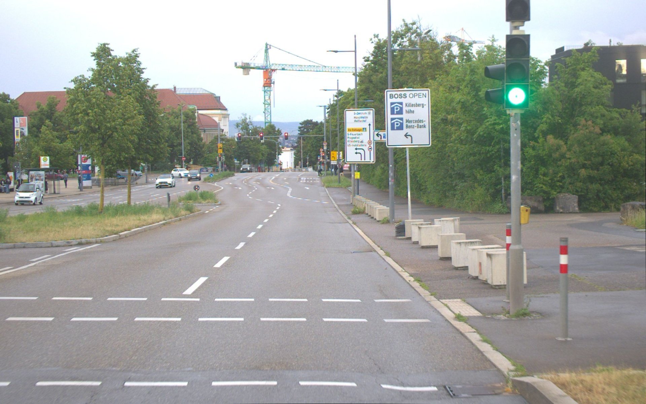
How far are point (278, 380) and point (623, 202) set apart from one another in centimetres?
3860

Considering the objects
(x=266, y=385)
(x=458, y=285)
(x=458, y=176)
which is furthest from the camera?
(x=458, y=176)

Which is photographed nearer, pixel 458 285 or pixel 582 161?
pixel 458 285

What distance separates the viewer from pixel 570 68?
4913cm

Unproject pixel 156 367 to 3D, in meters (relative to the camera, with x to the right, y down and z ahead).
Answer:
(-1.37, 1.41, 9.64)

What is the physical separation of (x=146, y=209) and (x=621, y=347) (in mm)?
33543

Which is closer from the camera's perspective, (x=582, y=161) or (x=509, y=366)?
(x=509, y=366)

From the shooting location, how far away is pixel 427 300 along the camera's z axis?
15.4 meters

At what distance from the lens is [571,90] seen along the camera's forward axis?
48.4m

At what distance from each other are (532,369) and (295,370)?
6.33ft

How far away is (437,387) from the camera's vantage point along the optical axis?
9.02 m

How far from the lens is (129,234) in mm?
30425

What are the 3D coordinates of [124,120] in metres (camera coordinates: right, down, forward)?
(-7.43, -2.91, 43.78)

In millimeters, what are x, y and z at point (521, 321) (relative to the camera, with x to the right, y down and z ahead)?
(2227, 1361, 12782)

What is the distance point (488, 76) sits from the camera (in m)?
48.4

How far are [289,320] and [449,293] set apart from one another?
3.96m

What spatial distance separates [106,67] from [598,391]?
3879cm

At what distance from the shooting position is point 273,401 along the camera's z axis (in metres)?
8.17

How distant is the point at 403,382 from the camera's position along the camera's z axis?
923 centimetres

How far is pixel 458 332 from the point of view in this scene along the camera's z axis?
12.3 metres

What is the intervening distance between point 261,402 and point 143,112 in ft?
121

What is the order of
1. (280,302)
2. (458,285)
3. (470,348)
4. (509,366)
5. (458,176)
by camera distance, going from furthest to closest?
1. (458,176)
2. (458,285)
3. (280,302)
4. (470,348)
5. (509,366)
